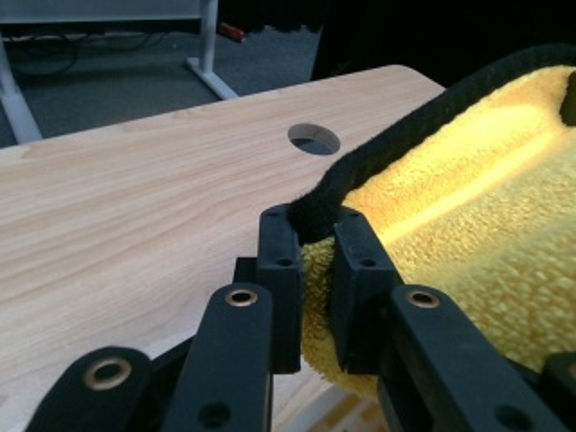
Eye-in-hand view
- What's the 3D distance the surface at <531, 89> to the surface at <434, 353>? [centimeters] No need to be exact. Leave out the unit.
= 15
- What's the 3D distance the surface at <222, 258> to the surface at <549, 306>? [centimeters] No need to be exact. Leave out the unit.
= 19
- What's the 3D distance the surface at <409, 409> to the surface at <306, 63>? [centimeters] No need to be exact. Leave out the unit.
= 211
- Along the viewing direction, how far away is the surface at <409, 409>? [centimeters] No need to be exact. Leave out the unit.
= 7
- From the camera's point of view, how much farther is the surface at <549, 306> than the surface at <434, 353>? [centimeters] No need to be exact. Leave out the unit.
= 2
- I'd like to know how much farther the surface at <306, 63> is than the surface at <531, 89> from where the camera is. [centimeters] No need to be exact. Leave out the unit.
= 185
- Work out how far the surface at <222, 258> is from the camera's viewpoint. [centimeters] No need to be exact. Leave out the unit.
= 24
